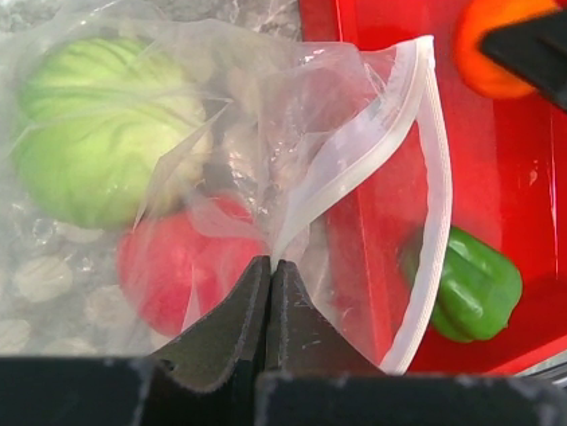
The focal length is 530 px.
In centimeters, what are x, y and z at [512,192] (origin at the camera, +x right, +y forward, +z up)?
(21.0, 47.4, 1.8)

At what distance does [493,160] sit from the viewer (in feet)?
1.507

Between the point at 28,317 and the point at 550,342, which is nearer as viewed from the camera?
the point at 28,317

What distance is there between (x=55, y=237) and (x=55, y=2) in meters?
0.135

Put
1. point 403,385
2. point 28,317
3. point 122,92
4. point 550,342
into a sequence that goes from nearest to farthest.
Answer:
1. point 403,385
2. point 122,92
3. point 28,317
4. point 550,342

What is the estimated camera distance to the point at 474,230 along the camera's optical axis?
1.499ft

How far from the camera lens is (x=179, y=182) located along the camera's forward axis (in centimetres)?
26.0

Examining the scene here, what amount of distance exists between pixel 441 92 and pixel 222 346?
386mm

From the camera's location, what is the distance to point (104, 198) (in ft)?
0.818

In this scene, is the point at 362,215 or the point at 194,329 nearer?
the point at 194,329

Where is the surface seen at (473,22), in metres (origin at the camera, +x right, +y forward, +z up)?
(0.123, 0.334, 0.123)

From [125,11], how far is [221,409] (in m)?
0.316

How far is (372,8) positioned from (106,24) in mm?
192

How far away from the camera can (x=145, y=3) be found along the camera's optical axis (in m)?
0.322

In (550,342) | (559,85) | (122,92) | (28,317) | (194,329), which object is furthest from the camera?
(550,342)

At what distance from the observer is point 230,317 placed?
100 millimetres

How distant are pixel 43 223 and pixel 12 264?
28 millimetres

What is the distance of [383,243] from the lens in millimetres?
320

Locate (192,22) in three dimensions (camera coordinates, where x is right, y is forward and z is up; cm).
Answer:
(-5.8, 33.6, 12.2)

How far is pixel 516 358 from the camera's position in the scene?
1.292 feet

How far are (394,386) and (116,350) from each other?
0.333 meters

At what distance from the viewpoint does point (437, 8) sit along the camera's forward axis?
0.415 meters

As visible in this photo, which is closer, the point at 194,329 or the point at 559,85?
the point at 194,329
